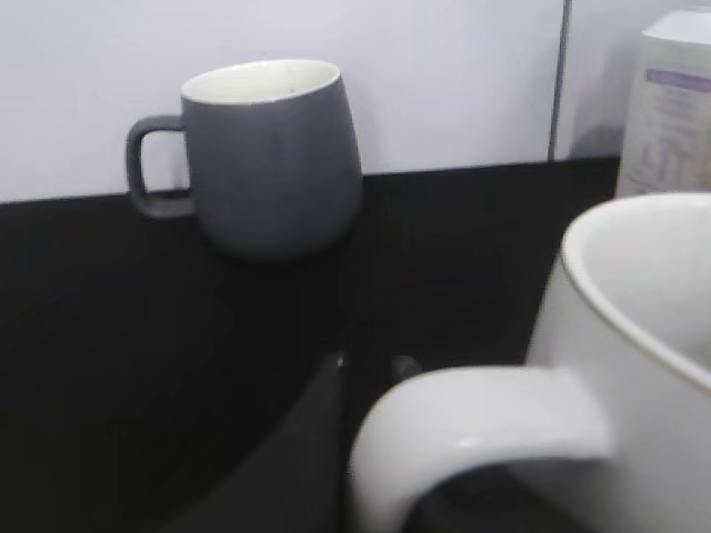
Relative to the camera, the spot at (x=441, y=221) is deeper than the spot at (x=77, y=349) by 71 millimetres.
Comparing the spot at (x=44, y=80) with the spot at (x=661, y=79), the object at greater depth is the spot at (x=44, y=80).
Looking through the camera, the spot at (x=620, y=72) is about 327 millimetres away.
The spot at (x=332, y=426) is at a depth of 83 millimetres.
The actual distance between the spot at (x=77, y=349) and the spot at (x=661, y=79) is close to 279 millimetres.
The spot at (x=409, y=249) sits 270 millimetres from the camera.
